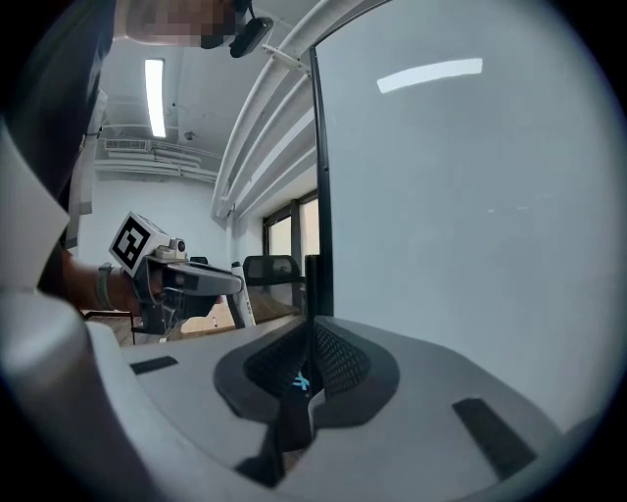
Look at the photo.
How much farther from the viewer is point (247, 167) than point (400, 125)? -> 112.0 cm
Of point (311, 242) and point (201, 241), which is a longer way from the camera? -> point (201, 241)
In this picture, how far from the camera is point (180, 293)? -> 16.1 cm
What depth does the camera see point (369, 147) at? -> 14.9 cm
What's the camera depth reading for point (419, 170)? -> 11.5 cm
